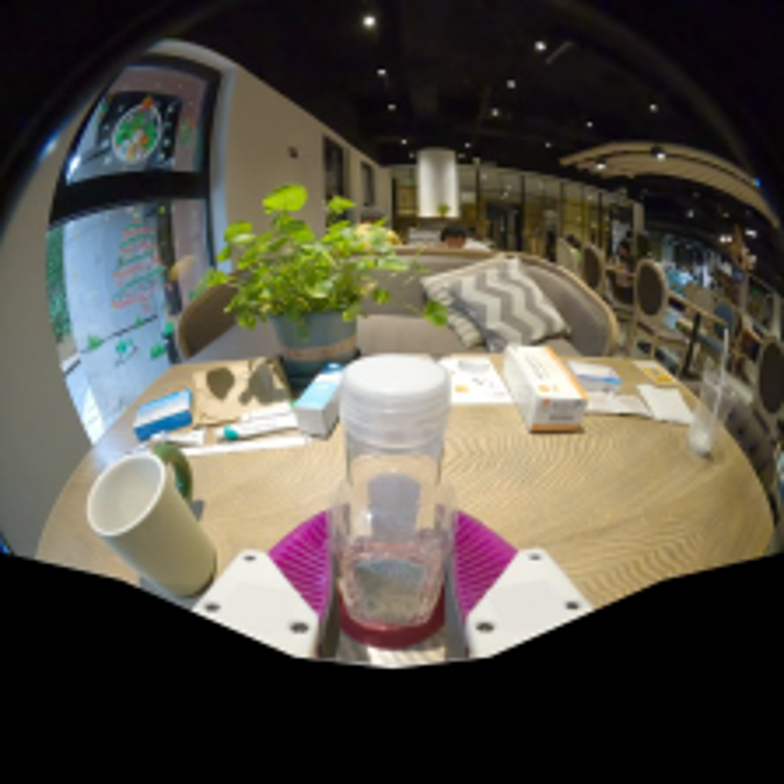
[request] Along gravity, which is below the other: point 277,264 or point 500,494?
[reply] point 500,494
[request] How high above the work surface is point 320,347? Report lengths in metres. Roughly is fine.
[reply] 0.06 metres
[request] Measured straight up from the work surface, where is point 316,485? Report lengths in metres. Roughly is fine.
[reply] 0.00 metres
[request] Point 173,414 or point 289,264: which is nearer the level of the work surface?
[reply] point 173,414
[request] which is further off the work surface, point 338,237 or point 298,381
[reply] point 338,237
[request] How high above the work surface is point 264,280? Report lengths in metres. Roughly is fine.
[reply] 0.17 metres
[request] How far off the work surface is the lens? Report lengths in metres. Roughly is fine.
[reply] 0.22 metres
